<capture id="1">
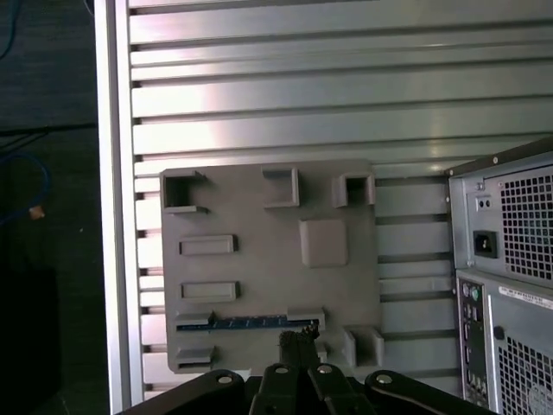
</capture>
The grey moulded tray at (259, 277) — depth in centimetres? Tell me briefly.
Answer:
Looks like 34.6 centimeters.
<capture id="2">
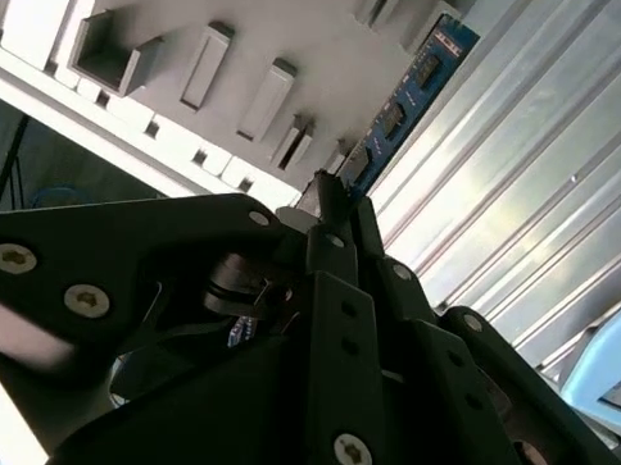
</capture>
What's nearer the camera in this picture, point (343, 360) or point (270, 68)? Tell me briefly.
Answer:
Point (343, 360).
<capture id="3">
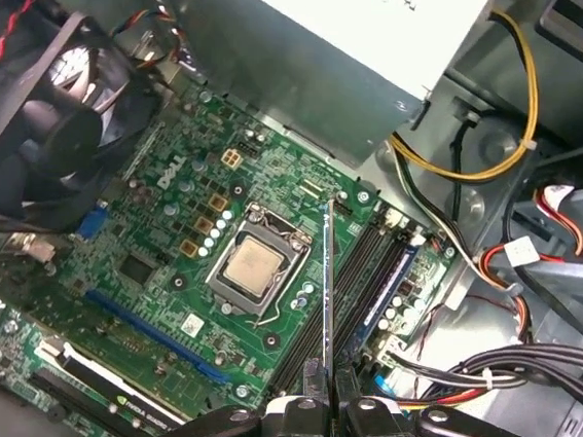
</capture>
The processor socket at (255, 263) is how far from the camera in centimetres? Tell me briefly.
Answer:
It's about 27.8 centimeters away.
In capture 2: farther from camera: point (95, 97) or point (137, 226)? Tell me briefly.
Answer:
It's point (95, 97).
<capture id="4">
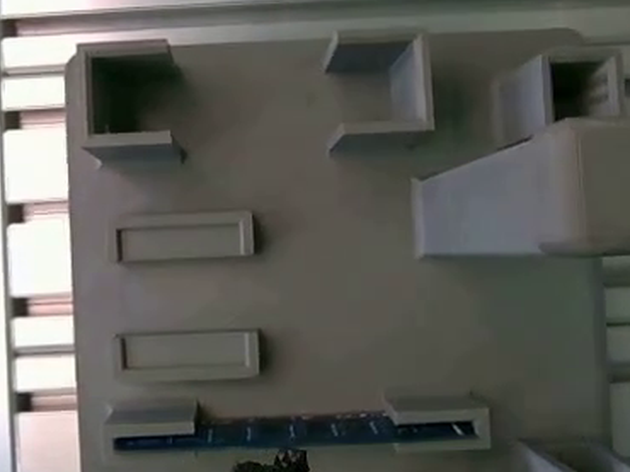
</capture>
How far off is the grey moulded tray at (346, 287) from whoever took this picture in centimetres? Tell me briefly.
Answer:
The camera is 28.0 centimeters from the grey moulded tray at (346, 287).
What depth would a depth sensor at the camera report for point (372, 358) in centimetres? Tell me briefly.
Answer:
Looks like 28.1 centimeters.
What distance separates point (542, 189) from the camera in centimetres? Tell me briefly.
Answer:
Close to 15.6 centimeters.
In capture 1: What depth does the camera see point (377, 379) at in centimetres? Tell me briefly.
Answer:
Approximately 10.7 centimeters.
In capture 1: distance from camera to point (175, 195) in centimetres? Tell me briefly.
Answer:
Looks like 33.5 centimeters.
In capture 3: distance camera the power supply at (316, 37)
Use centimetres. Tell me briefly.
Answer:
Looks like 15.0 centimeters.
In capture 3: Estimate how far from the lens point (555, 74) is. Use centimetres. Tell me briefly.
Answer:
That's 23.1 centimeters.
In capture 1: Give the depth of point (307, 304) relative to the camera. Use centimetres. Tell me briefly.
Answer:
Maybe 34.5 centimeters.
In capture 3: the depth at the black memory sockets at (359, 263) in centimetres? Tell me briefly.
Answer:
Roughly 27.9 centimeters from the viewpoint.
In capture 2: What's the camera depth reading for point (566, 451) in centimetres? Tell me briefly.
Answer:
Somewhere near 9.7 centimeters.
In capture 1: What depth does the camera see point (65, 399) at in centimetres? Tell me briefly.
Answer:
About 117.2 centimeters.
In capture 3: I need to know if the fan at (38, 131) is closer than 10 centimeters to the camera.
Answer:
no
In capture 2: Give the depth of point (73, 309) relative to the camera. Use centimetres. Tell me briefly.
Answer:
7.2 centimeters, roughly.
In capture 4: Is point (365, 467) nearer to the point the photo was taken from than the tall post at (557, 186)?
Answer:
no
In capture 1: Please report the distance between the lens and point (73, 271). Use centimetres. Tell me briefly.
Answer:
Estimated at 118.8 centimeters.
